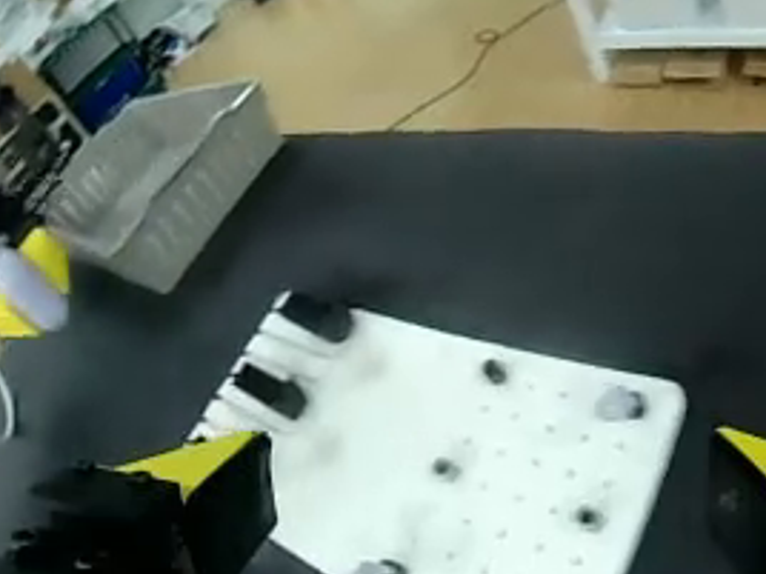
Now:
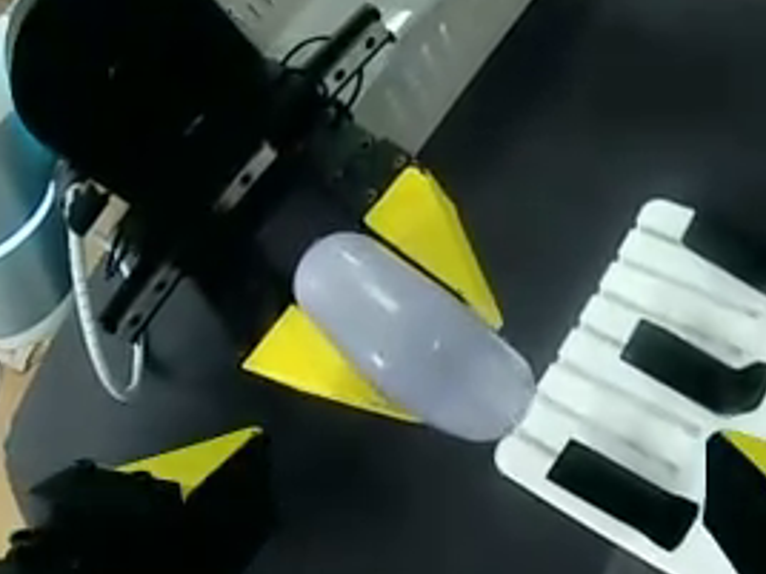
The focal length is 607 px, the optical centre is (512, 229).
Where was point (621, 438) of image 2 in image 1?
hidden
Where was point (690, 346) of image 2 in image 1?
[266, 378]
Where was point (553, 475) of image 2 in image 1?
hidden
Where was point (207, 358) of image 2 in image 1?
[48, 427]
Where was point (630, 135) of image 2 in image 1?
[290, 255]
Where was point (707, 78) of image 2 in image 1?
[346, 207]
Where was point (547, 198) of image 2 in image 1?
[236, 303]
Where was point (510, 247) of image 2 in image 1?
[211, 336]
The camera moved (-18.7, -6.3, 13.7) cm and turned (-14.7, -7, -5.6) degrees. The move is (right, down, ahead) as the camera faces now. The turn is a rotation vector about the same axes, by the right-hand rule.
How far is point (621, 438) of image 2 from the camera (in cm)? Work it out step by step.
Match in image 1: hidden, so can't triangulate
Depth by eye ~ 25.3 cm
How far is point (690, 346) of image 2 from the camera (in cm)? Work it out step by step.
Match in image 1: (266, 378)
Lens distortion: too large to triangulate
Depth by eye ~ 24.1 cm
